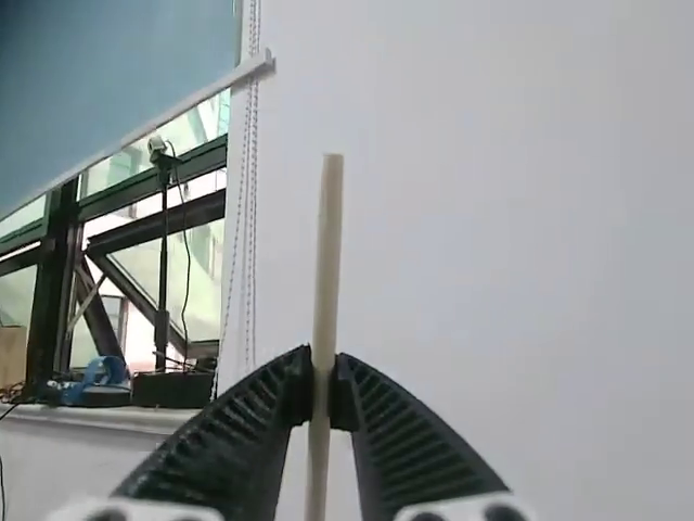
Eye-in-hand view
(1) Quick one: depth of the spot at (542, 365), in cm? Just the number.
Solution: 53.0
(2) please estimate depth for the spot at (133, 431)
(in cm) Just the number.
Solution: 93.6
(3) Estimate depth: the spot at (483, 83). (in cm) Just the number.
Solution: 63.0
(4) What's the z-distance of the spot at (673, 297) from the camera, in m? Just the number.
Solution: 0.470
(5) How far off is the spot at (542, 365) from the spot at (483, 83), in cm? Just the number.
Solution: 35.3
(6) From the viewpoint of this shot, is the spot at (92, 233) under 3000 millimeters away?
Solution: yes
